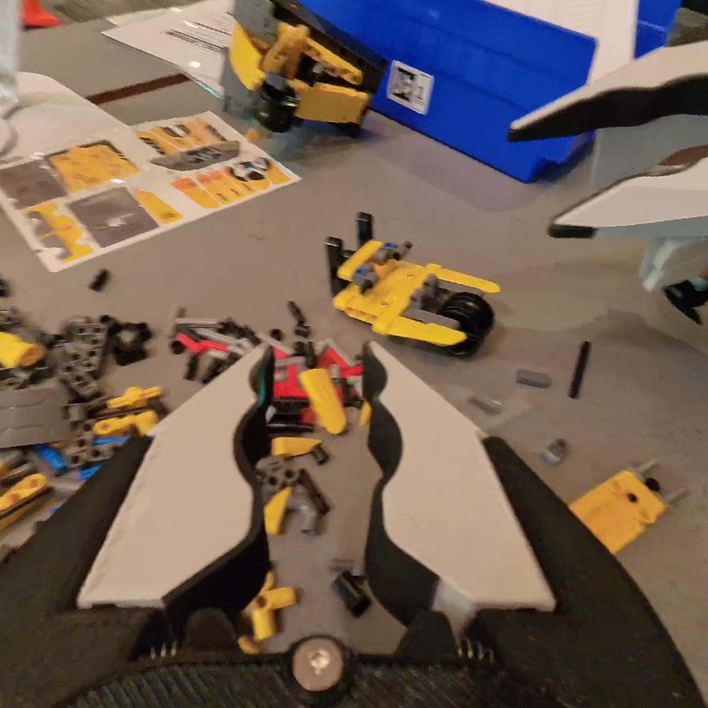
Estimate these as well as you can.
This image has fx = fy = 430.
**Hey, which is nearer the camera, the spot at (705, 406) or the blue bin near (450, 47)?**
spot at (705, 406)

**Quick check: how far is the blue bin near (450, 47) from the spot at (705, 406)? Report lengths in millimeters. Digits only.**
317

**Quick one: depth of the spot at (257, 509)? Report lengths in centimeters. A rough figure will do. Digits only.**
7

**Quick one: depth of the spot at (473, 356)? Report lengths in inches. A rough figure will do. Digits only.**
10

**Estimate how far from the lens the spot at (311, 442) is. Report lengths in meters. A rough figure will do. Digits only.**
0.20

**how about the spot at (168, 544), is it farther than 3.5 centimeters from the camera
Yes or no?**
yes

